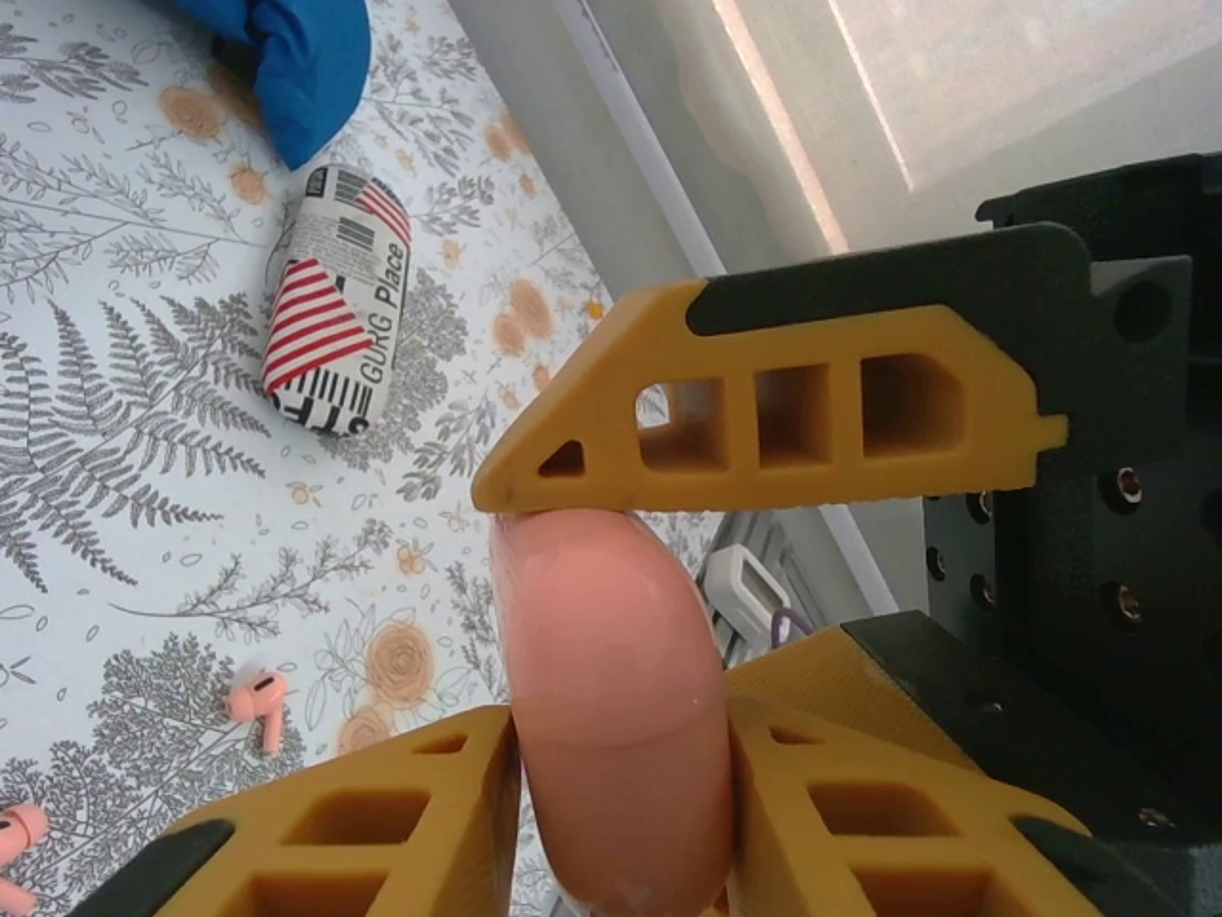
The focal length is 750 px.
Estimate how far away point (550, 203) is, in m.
0.62
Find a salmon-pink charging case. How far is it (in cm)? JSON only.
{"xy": [613, 717], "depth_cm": 6.9}
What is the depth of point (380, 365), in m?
0.36
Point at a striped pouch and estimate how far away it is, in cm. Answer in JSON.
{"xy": [337, 297], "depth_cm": 36.1}
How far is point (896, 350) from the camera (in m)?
0.07
